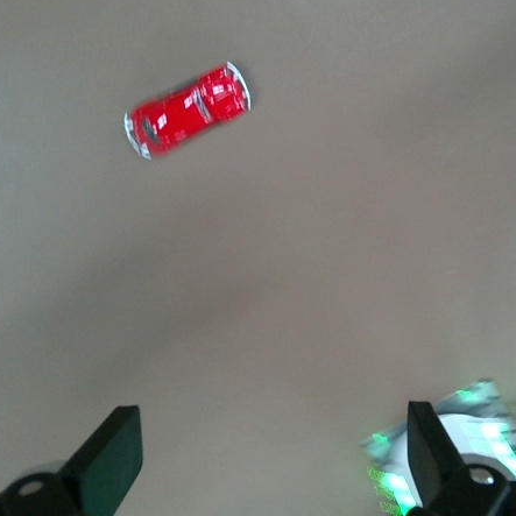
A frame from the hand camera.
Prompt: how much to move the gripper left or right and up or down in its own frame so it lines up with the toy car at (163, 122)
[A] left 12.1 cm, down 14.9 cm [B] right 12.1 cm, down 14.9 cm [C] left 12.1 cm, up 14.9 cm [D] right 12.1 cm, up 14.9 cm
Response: [C]

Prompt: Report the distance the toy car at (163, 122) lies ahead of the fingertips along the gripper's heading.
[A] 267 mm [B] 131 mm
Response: [A]

